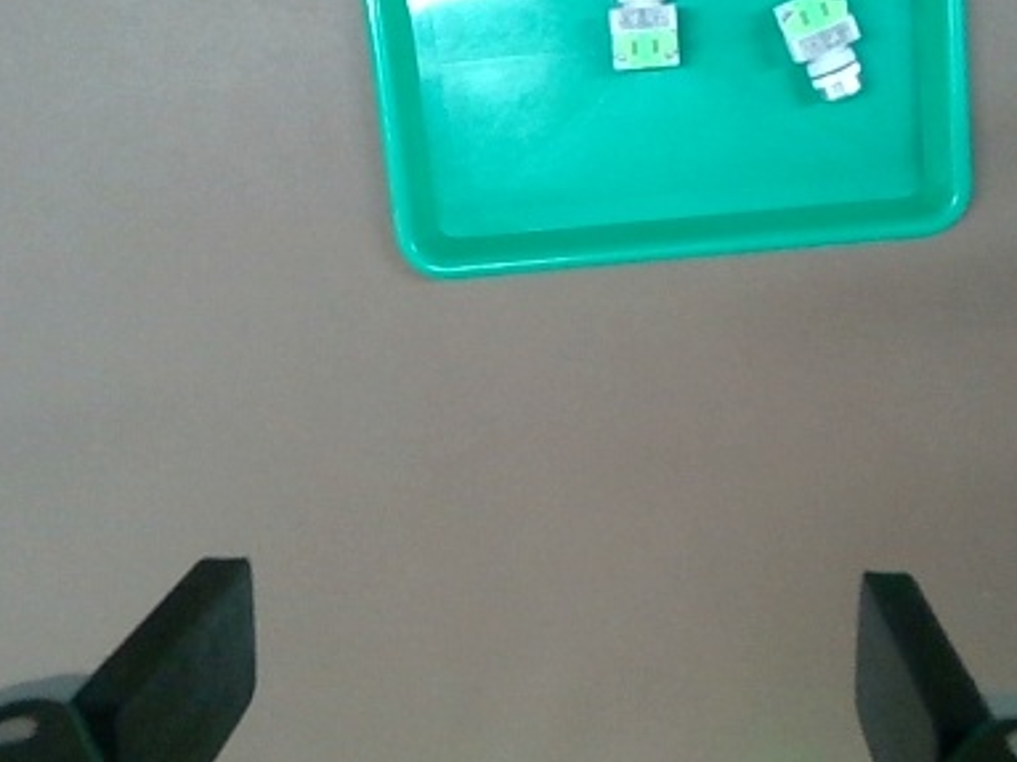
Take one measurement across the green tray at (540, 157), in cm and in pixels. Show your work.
Physical size ≈ 33.5 cm
Opposite edges: (375, 61), (962, 2)
Size in pixels = √((962 − 375)² + (61 − 2)²) = 590 px
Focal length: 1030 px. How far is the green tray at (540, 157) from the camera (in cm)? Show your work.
Depth = focal length × physical size ÷ size in pixels = 1030 × 33.5 ÷ 590 = 58.5 cm
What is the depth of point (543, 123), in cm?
61.9
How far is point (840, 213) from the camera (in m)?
0.62
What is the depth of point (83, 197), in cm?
63.7
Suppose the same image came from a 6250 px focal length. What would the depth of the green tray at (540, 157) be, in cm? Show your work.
Depth = focal length × physical size ÷ size in pixels = 6250 × 33.5 ÷ 590 = 354.9 cm
